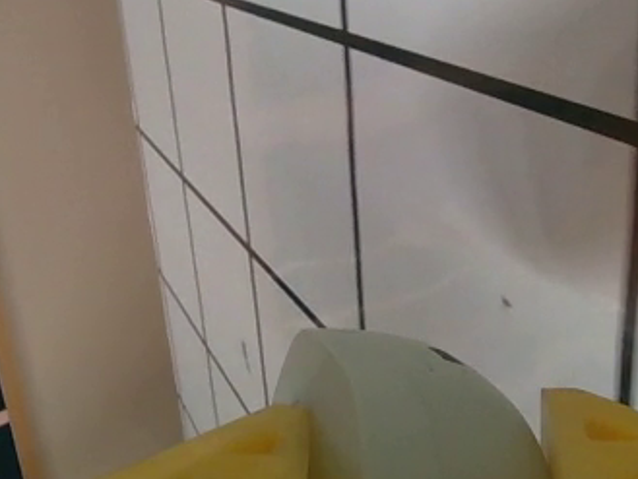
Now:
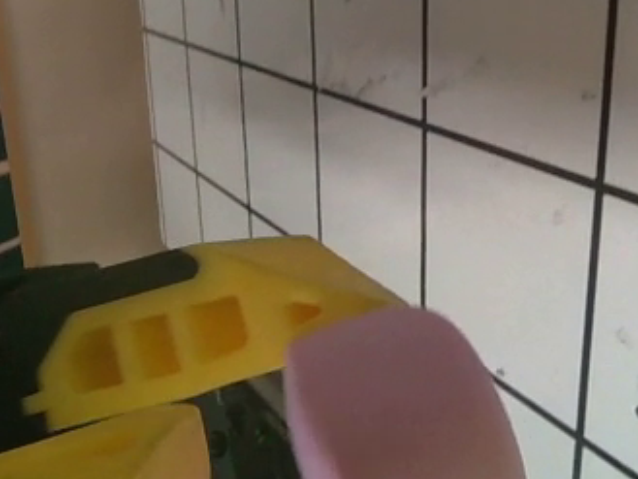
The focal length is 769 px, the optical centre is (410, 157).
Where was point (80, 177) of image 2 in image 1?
[96, 414]
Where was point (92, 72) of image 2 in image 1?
[105, 296]
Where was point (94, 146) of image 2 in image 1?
[111, 378]
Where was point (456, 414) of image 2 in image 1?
moved
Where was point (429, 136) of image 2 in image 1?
out of view
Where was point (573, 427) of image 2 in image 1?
out of view
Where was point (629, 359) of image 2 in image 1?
out of view
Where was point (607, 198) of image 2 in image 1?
out of view
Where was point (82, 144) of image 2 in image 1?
[97, 378]
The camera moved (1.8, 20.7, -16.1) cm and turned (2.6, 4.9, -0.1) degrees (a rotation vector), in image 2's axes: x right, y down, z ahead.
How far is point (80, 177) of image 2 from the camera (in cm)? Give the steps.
In image 1: (96, 414)
Lens distortion: small
Corrected for the turn = (96, 414) rotated by (-2.6, -4.9, 0.1) degrees = (10, 464)
Disparity in y = 464 − 177 = 287 px
Pixels from centre = 464 − 157 = 307 px
Depth = (focal length × move down − pixels from centre × move ahead) / disparity = (769 × 20.7 − 307 × (-16.1)) / 287 = (15918.3 − (-4942.7)) / 287 = 20861 / 287 = 72.7 cm
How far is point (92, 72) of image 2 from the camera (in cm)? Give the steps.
In image 1: (105, 296)
Lens distortion: small
Corrected for the turn = (105, 296) rotated by (-2.6, -4.9, 0.1) degrees = (22, 338)
Disparity in y = 338 − 72 = 266 px
Pixels from centre = 338 − 157 = 181 px
Depth = (focal length × move down − pixels from centre × move ahead) / disparity = (769 × 20.7 − 181 × (-16.1)) / 266 = (15918.3 − (-2914.1)) / 266 = 18832.4 / 266 = 70.8 cm
